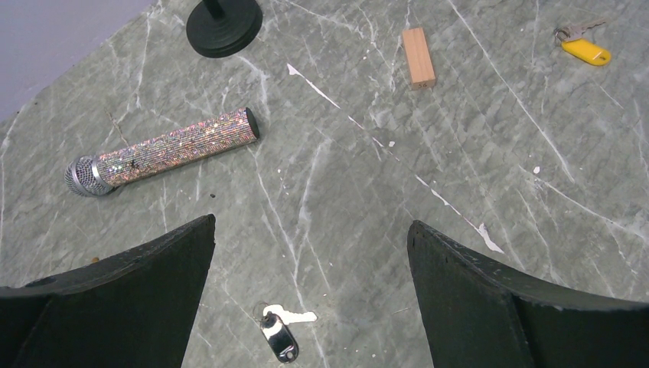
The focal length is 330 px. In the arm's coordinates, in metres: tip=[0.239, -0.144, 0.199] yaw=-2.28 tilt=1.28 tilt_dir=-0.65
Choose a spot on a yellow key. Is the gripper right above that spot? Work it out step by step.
Yellow key: at (595, 55)
Spot straight below the gripper: (355, 276)
Gap right in the image: about 0.258 m
Gap up in the image: about 0.218 m
Image right, in the arm's axes = (cos(yaw), sin(yaw)) = (cos(-2.28), sin(-2.28)) = (-0.651, -0.759)
Image up, in the arm's axes = (-sin(yaw), cos(yaw)) = (0.759, -0.651)
Move = gap right * image right + gap up * image up = 0.258 * (-0.651, -0.759) + 0.218 * (0.759, -0.651) = (-0.002, -0.338) m
Goal = tip + move = (0.239, -0.144) + (-0.002, -0.338) = (0.237, -0.482) m
Distance to move = sqrt((-0.002)^2 + (-0.338)^2) = 0.338 m
Lined up (within 0.02 m)? 0.338 >= 0.02, so no
